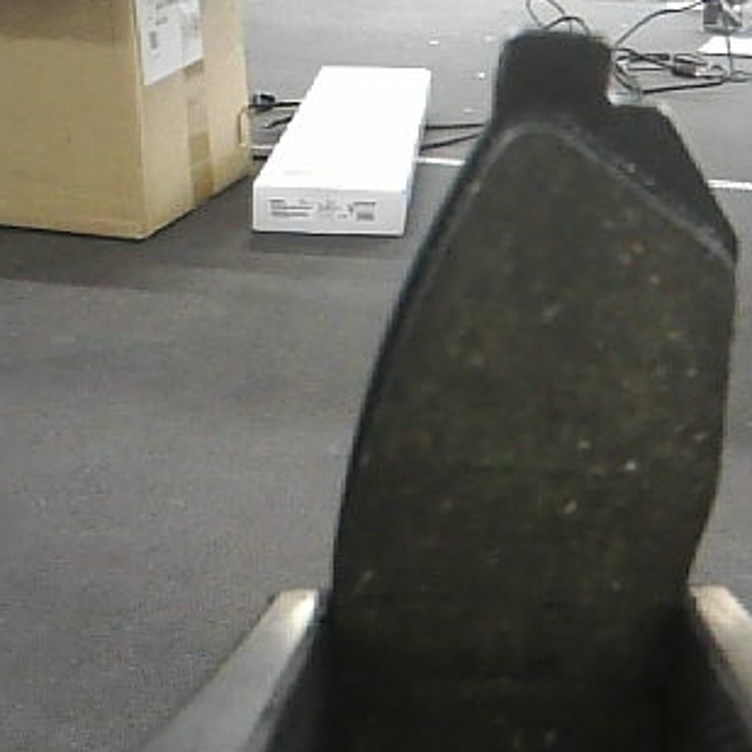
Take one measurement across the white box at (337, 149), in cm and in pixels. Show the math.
Real size ≈ 14.2 cm
Endpoints: (277, 148), (418, 152)
Size in the image = √((418 - 277)² + (152 - 148)²) = 141 px
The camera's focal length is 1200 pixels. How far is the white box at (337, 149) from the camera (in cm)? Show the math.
Distance from the camera = focal length × real size / size in the image = 1200 × 14.2 / 141 = 120.9 cm
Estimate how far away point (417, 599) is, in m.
0.115
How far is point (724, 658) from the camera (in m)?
0.108
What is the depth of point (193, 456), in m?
0.725
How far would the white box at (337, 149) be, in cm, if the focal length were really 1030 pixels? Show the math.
Distance from the camera = focal length × real size / size in the image = 1030 × 14.2 / 141 = 103.7 cm
